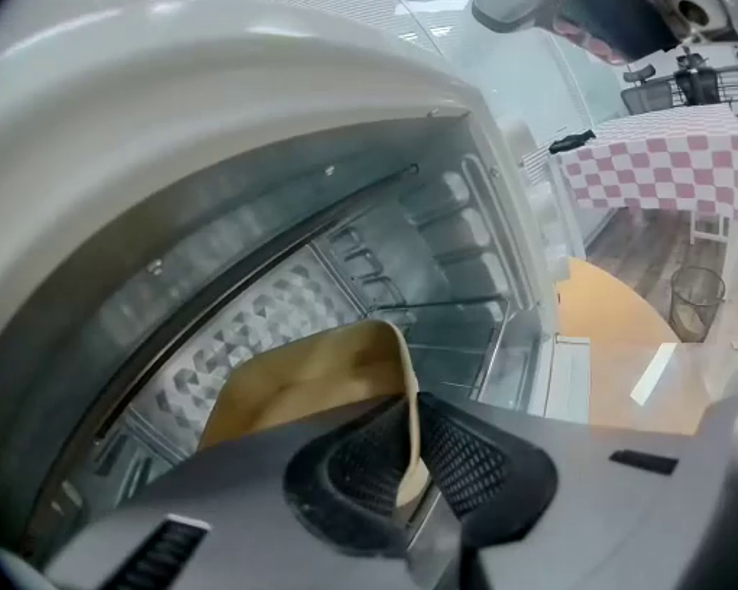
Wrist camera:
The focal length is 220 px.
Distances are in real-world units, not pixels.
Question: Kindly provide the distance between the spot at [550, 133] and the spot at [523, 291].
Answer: Approximately 150 cm

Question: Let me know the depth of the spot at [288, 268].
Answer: Approximately 27 cm

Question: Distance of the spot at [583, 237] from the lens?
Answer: Approximately 106 cm

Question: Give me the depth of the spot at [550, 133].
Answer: Approximately 82 cm

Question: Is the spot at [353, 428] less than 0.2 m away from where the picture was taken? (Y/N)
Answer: Y

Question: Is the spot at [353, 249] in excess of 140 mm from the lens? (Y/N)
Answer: Y

